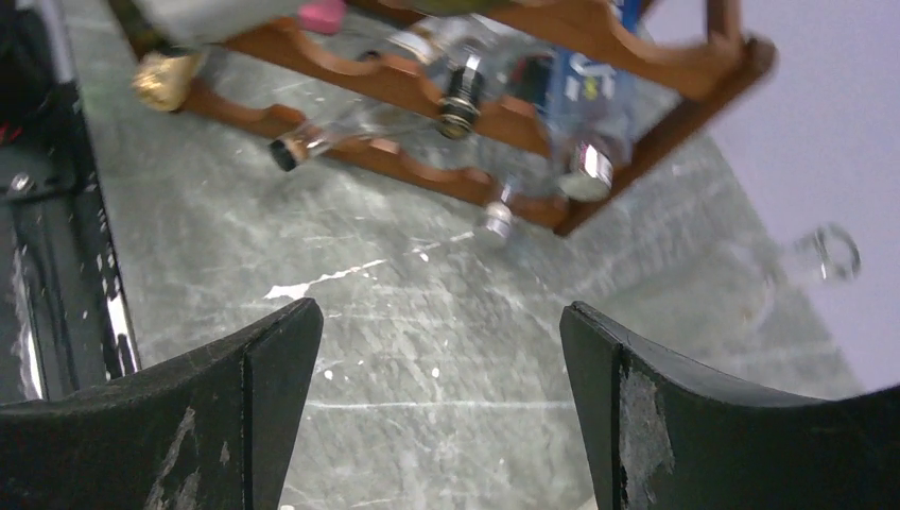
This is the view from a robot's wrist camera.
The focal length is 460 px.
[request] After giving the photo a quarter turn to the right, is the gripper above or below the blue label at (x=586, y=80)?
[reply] Above
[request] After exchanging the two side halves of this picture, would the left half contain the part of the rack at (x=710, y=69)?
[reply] Yes
